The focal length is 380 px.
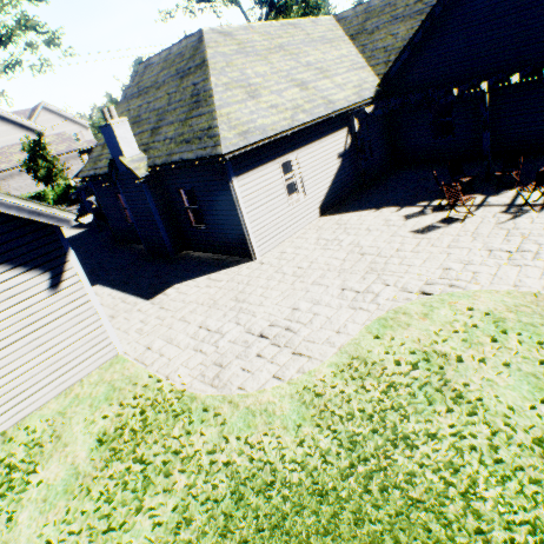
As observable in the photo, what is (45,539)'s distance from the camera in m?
5.31

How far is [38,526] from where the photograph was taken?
18.1 ft

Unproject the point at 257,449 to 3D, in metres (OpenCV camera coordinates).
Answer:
(-0.21, 2.55, 5.63)

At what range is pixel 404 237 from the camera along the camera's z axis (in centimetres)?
1063

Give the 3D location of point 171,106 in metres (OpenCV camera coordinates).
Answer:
(-3.84, -6.34, 14.08)

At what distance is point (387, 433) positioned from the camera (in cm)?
528

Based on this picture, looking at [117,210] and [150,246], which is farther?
[117,210]

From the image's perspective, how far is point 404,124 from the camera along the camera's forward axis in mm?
16730

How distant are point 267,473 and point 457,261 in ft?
20.7

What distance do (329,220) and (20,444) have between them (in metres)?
10.5

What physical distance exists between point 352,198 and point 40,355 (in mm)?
11803

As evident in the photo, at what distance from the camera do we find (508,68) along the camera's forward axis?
13.3 meters

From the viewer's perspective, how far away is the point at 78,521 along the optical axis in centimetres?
543

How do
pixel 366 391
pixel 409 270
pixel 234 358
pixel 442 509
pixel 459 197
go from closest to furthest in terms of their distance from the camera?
pixel 442 509, pixel 366 391, pixel 234 358, pixel 409 270, pixel 459 197

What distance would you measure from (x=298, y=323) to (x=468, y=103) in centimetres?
1256

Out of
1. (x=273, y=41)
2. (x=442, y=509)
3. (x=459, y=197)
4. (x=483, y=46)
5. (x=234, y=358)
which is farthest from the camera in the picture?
(x=273, y=41)

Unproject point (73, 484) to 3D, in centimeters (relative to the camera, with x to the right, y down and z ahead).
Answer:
(-304, 324, 602)

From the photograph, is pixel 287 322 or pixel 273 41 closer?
pixel 287 322

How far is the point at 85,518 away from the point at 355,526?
12.0 ft

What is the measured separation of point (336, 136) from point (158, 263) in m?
8.43

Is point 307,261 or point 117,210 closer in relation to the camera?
point 307,261

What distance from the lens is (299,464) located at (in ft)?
17.0

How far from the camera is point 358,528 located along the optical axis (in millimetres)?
4310
